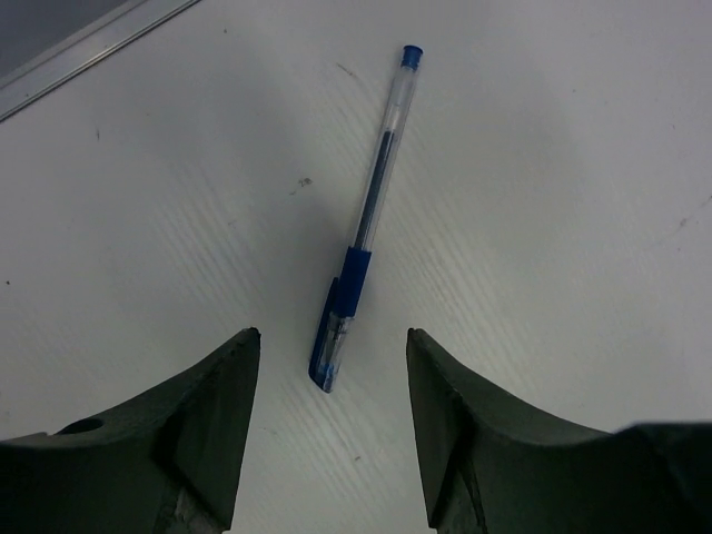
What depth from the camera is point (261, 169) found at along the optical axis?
0.603 ft

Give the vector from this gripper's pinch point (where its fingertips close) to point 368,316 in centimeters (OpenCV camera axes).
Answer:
(1.1, -0.4, 4.7)

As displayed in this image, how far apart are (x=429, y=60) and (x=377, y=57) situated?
22mm

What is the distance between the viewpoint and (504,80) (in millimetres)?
183

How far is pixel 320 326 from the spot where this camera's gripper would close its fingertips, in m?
0.05

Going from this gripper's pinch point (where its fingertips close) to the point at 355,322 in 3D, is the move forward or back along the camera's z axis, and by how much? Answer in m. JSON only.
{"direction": "forward", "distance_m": 0.048}

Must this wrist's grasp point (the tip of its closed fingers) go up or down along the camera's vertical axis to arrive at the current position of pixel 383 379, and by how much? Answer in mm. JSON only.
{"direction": "down", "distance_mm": 26}

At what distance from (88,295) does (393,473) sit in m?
0.16

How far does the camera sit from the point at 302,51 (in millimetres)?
178

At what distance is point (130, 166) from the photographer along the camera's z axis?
18.1 centimetres

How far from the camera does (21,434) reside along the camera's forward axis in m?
0.20

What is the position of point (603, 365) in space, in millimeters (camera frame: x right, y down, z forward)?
(115, 45, 205)

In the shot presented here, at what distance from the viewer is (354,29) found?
177 millimetres

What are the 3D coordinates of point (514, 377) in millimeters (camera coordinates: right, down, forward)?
(71, 50, 203)

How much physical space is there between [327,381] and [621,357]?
13.9 centimetres

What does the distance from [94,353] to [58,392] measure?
25 mm

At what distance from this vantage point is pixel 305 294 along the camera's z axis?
193mm

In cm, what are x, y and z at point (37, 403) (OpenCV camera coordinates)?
(-14.8, 6.0, 19.5)

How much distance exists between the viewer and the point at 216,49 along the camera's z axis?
17.6 centimetres

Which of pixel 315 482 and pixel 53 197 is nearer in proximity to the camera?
pixel 53 197

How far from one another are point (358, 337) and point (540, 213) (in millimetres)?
98

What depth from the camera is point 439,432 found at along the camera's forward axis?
0.340ft

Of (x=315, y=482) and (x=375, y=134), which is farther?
(x=315, y=482)

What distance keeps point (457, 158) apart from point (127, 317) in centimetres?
16.1
